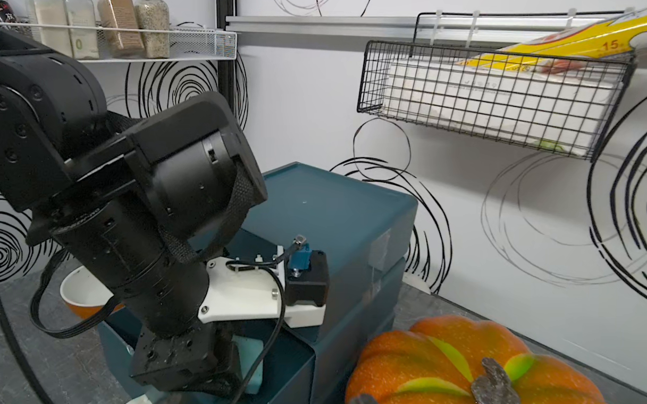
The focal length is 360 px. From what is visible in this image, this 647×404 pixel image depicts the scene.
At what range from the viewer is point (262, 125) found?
89.1cm

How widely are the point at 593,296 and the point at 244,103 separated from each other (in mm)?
763

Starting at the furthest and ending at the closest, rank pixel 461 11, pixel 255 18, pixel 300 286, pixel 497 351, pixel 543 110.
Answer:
pixel 255 18
pixel 461 11
pixel 543 110
pixel 497 351
pixel 300 286

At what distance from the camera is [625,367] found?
574 mm

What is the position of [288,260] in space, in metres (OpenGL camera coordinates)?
(-0.027, -0.039, -0.253)

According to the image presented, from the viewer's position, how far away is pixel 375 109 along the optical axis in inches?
19.73

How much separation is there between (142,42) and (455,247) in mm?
656

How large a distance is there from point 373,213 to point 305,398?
7.23 inches

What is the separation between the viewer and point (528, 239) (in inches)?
24.16

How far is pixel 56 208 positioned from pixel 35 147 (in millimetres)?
38

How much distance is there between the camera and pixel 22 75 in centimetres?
14.2

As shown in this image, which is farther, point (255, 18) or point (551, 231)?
point (255, 18)

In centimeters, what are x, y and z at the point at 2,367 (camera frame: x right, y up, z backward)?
(-41.7, -20.1, -39.7)

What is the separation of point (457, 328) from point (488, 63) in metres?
0.263

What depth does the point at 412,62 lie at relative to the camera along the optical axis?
1.505 ft

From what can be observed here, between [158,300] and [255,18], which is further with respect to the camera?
[255,18]

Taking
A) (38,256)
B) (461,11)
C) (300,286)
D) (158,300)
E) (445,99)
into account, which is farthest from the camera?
(38,256)

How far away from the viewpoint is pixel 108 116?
203 millimetres

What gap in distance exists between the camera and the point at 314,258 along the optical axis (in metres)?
0.260

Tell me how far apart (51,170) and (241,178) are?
0.093 m

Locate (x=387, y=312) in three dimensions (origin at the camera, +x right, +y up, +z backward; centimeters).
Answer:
(7.3, -12.6, -45.2)

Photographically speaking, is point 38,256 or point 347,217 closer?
point 347,217

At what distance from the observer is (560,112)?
0.396 metres
